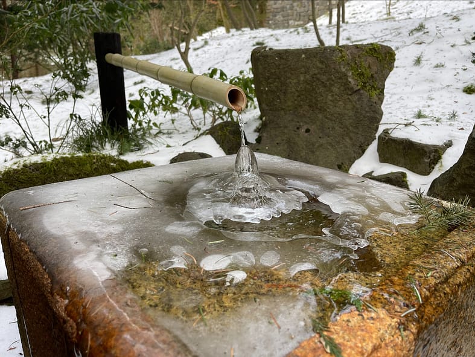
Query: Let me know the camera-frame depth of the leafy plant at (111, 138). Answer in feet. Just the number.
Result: 10.3
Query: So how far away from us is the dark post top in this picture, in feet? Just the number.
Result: 9.7
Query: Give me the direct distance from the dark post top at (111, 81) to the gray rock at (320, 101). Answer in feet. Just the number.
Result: 3.2
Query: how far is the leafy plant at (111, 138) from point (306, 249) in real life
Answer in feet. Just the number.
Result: 5.6
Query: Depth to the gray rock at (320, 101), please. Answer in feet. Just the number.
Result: 9.9
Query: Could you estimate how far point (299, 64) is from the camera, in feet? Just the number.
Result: 9.8
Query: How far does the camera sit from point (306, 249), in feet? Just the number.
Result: 5.4
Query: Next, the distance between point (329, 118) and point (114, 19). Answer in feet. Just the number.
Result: 5.7
